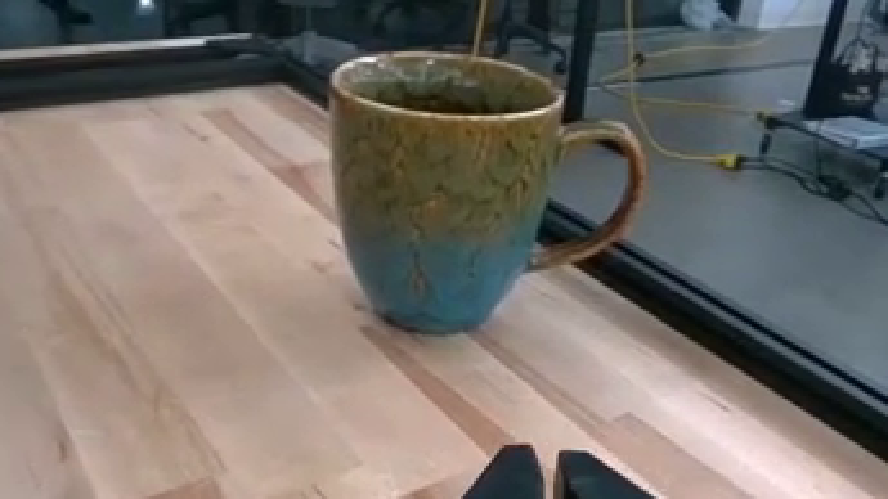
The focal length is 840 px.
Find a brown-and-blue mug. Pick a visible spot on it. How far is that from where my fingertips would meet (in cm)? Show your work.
Where the fingertips would meet: at (560, 480), depth ≈ 10.9 cm
Brown-and-blue mug: at (464, 186), depth ≈ 34.6 cm
Forward = object depth − fingertip depth = 34.6 − 10.9 = 23.7 cm
Right of the fingertips ≈ -1.6 cm
Down from the fingertips ≈ -8.1 cm
Total distance = √(forward² + right² + down²) = √(23.7² + (-1.6)² + (-8.1)²) = 25.1 cm
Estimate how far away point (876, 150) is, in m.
3.141
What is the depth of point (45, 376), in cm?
34.9
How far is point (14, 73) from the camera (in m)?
0.664
